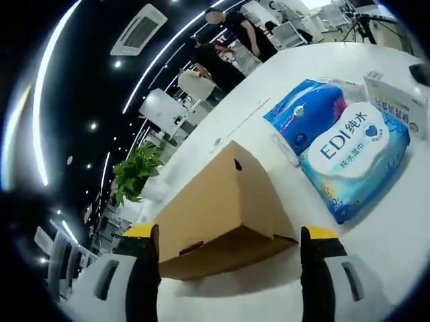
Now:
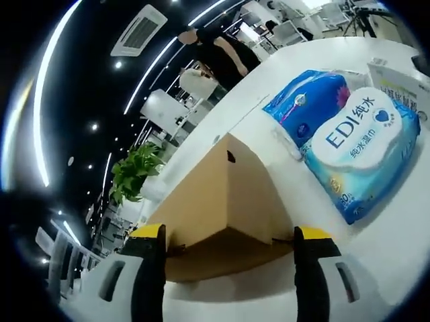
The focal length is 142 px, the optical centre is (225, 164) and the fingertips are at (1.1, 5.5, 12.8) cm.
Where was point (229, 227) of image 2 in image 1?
[243, 225]
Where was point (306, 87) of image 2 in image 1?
[305, 98]
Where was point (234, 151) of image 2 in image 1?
[240, 159]
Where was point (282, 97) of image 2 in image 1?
[282, 107]
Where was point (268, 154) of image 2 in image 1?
[269, 159]
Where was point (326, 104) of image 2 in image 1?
[323, 115]
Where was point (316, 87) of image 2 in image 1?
[314, 99]
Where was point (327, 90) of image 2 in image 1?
[324, 102]
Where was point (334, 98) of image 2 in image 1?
[330, 109]
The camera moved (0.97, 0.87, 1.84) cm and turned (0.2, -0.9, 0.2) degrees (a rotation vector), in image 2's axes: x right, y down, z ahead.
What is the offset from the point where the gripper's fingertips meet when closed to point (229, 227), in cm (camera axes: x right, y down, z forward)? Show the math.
Match in image 1: (243, 225)
Lens distortion: small
With the camera's turn undone = (243, 225) rotated by (-0.2, 0.9, -0.2) degrees = (246, 226)
Disparity in x = 246 - 229 = 17 px
Pixels from centre = 246 - 225 = 21 px
Depth = (focal length · move right - pixels from centre · move ahead) / disparity = (142 · 0.97 - 21 · 1.84) / 17 = (137.74 - 38.64) / 17 = 99.1 / 17 = 5.8 cm
Right of the camera ≈ 0.1 cm
Down from the camera ≈ 2.8 cm
From the fingertips = (right, down, depth) - fingertips = (0.1, 2.8, 5.8) - (1.1, 5.5, 12.8) = (-1.0, -2.7, -7.0) cm
Between the fingers? no
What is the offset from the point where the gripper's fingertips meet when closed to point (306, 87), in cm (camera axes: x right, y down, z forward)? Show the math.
Match in image 1: (305, 98)
Lens distortion: too large to triangulate
Depth ≈ 15.4 cm
Right of the camera ≈ 11.3 cm
Down from the camera ≈ -10.8 cm
From the fingertips = (right, down, depth) - fingertips = (11.3, -10.8, 15.4) - (1.1, 5.5, 12.8) = (10.2, -16.3, 2.6) cm
Between the fingers? no
